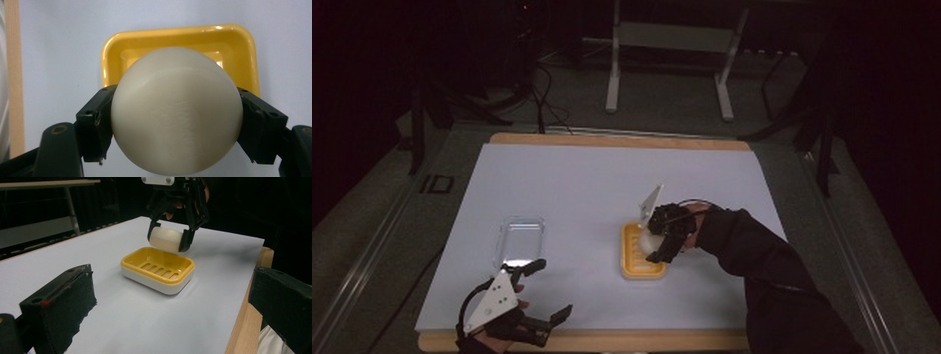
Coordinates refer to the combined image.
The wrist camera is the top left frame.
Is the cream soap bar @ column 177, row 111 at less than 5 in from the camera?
Yes.

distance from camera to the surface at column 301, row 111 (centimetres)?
Approx. 16.9 cm.

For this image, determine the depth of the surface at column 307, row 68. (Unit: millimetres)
Approx. 170 mm.

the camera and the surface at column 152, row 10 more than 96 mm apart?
Yes.

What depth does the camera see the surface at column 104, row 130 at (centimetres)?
Approx. 7.0 cm.

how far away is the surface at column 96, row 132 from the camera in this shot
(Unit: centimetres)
Approx. 6.4 cm.

